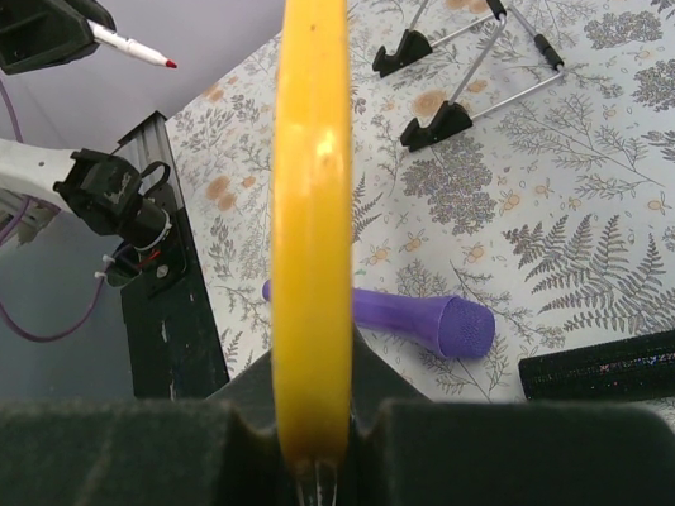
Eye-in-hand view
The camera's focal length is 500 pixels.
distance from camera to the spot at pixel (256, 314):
0.53 m.
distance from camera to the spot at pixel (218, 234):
0.63 m.
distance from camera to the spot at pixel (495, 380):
0.38 m.
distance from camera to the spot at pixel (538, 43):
0.53 m.
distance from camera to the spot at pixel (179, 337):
0.57 m.
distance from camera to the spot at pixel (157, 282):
0.63 m.
